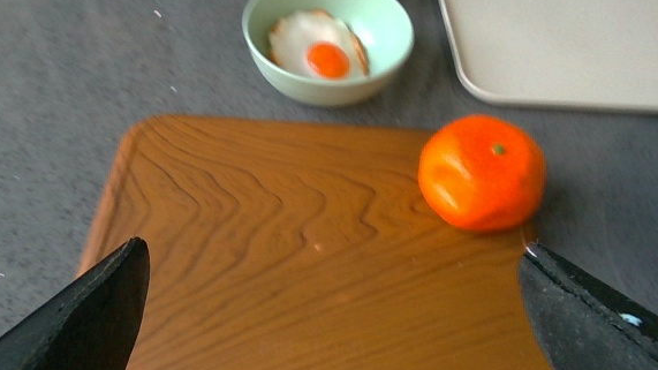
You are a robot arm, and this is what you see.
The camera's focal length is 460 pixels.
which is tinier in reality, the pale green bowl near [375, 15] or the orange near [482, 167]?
orange

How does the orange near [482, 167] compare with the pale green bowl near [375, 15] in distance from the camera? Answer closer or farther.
closer

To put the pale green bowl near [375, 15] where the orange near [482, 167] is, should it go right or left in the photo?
right

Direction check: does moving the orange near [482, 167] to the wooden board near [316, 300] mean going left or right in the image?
left

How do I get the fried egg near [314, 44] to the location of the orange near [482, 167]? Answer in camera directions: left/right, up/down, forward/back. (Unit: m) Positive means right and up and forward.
(0.091, -0.100, -0.118)

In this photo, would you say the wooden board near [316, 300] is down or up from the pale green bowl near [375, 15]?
down

